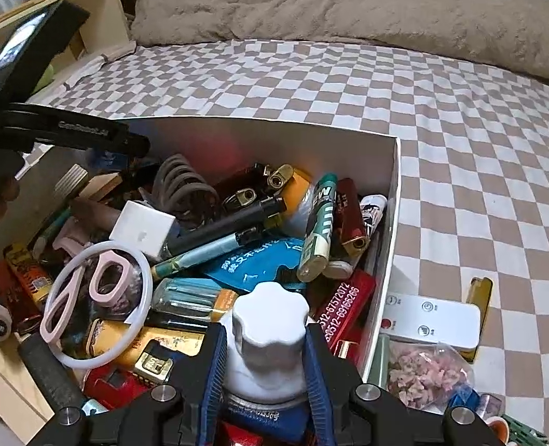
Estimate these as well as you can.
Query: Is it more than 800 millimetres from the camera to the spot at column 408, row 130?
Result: no
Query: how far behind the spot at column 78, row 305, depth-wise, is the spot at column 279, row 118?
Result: ~291 millimetres
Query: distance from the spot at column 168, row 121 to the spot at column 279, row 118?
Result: ~231 millimetres
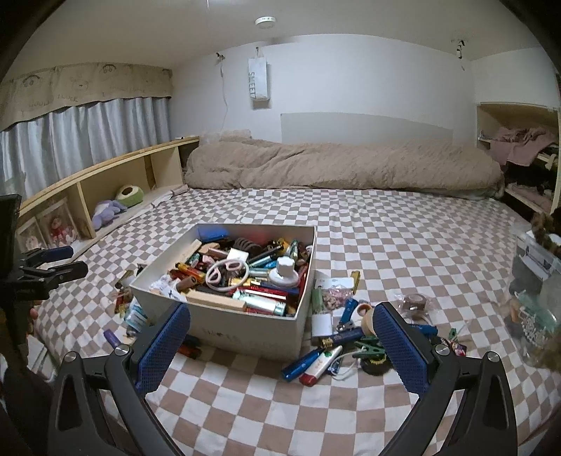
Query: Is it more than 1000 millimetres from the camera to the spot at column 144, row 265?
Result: no
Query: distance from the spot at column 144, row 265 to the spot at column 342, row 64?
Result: ~1467 millimetres
